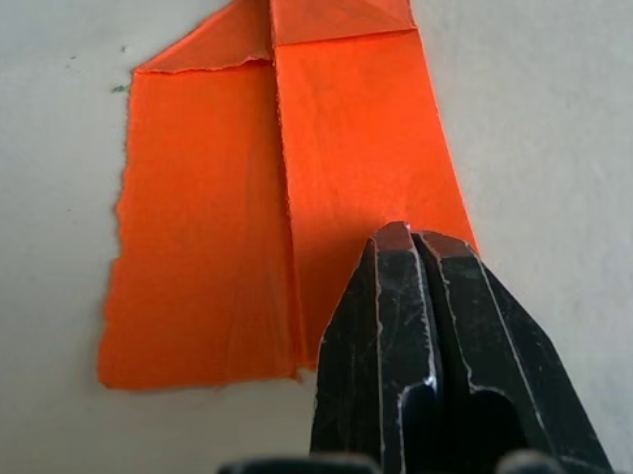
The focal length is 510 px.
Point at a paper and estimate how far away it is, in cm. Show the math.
Pixel: (265, 175)
Endpoints: (124, 184), (436, 103)
Size in pixels = sqrt((436 - 124)^2 + (184 - 103)^2) = 322 px
Physical size: about 7.6 cm
Depth = focal length * physical size / size in pixels = 510 * 7.6 / 322 = 12.0 cm
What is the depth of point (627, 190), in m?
0.116
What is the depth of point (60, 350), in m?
0.104
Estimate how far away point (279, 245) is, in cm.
10.7
